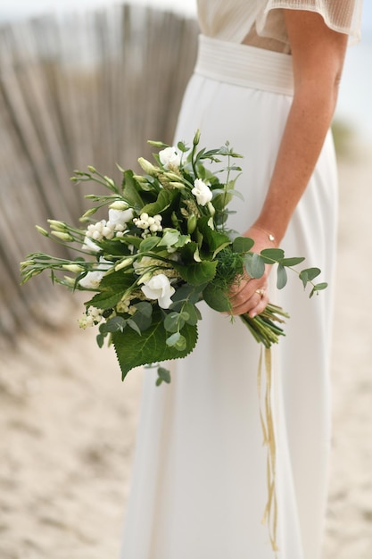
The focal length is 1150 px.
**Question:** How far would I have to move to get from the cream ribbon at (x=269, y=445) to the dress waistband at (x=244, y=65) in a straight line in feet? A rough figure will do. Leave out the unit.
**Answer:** 2

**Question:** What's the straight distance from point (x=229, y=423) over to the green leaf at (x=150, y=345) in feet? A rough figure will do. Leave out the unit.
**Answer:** 1

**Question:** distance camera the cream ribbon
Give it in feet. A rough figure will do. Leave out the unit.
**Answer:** 6

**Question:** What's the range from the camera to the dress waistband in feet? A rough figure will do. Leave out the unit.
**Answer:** 6

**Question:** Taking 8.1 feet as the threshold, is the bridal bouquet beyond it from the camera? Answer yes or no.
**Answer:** No

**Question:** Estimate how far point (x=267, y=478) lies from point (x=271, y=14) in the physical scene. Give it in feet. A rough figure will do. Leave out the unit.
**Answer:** 2

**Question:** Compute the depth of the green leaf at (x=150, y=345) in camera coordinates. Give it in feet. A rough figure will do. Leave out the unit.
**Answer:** 5

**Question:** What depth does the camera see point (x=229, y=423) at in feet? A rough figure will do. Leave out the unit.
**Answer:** 6

